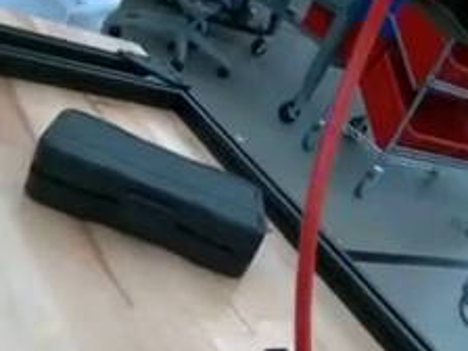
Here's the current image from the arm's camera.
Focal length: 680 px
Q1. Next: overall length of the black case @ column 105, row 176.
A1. 15 cm

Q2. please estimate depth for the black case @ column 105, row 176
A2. 43 cm

